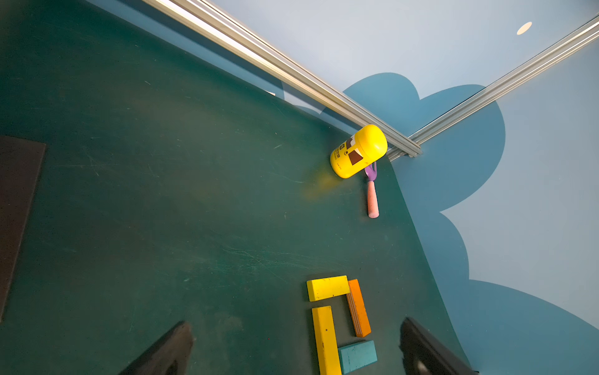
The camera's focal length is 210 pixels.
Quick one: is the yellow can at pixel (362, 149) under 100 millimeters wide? yep
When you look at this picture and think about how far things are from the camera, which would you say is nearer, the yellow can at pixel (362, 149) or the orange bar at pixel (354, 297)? orange bar
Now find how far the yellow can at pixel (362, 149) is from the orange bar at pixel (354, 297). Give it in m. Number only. 0.26
